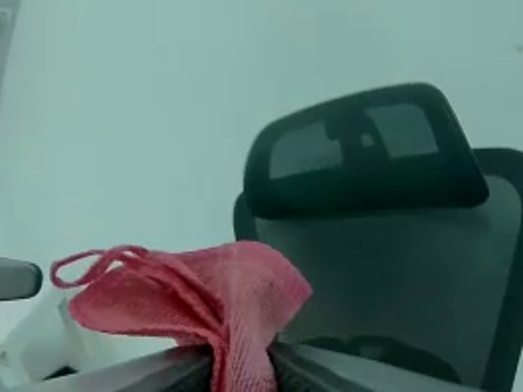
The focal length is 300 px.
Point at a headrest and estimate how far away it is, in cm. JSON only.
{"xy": [391, 147], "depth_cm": 38.3}
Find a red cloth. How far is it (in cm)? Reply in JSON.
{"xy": [226, 297], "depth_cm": 9.3}
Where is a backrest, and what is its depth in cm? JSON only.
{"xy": [417, 238], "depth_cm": 40.3}
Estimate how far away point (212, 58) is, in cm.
64.5
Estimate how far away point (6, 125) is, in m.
1.259
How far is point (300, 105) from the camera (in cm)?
57.4
